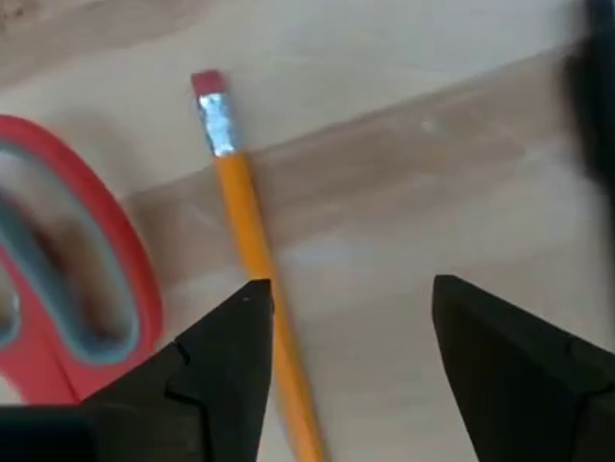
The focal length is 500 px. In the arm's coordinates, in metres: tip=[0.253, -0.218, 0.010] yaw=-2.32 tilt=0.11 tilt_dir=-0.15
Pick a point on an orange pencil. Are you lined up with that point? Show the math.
Orange pencil: at (253, 238)
Spot straight below the gripper: (348, 266)
Offset right in the picture ≈ -0.024 m
Offset up in the picture ≈ 0.008 m
Picture right, in the arm's axes = (cos(yaw), sin(yaw)) = (cos(-2.32), sin(-2.32)) = (-0.681, -0.732)
Picture up, in the arm's axes = (-sin(yaw), cos(yaw)) = (0.732, -0.681)
Move = offset right · picture right + offset up · picture up = -0.024 · (-0.681, -0.732) + 0.008 · (0.732, -0.681) = (0.022, 0.012) m
Goal = tip + move = (0.253, -0.218) + (0.022, 0.012) = (0.275, -0.206) m
Length of the move = √(0.022² + 0.012²) = 0.025 m
Lined up (within 0.02 m)? 0.025 ≥ 0.02, so no
